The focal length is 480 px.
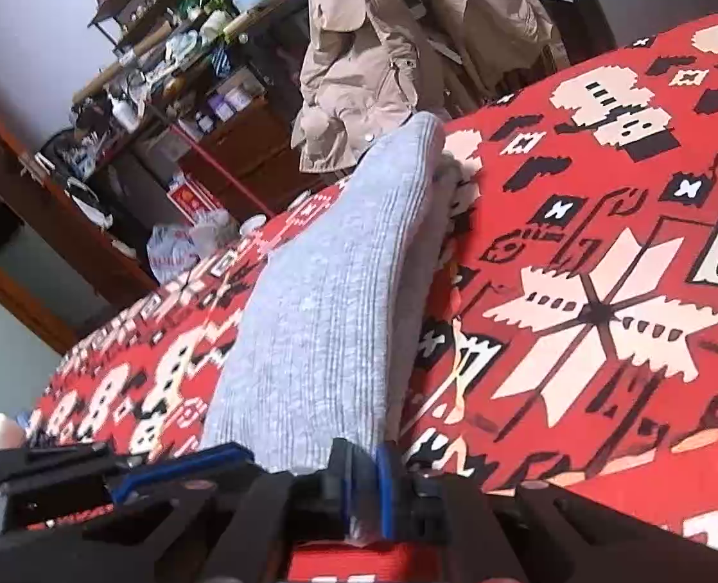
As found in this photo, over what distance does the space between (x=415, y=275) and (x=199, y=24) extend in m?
1.733

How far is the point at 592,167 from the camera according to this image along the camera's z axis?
19.2 centimetres

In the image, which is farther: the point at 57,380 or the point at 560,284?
the point at 57,380

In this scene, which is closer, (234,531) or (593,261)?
(234,531)

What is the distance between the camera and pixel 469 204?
0.762ft

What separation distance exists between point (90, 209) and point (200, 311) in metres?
2.061

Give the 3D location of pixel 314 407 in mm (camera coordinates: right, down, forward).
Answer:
(-15, 38, 153)

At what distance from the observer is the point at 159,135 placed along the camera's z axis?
1688mm

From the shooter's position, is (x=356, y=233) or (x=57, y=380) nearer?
(x=356, y=233)

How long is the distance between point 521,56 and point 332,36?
0.396m

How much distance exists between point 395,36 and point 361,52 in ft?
0.227

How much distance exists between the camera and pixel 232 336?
0.300 metres

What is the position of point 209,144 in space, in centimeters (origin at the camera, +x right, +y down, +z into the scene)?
(-55.0, -55.2, 165.9)

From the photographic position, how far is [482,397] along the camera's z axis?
148 mm

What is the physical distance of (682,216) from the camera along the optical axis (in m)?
0.141

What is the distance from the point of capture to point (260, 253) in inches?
14.70

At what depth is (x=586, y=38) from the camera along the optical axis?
112.5 cm
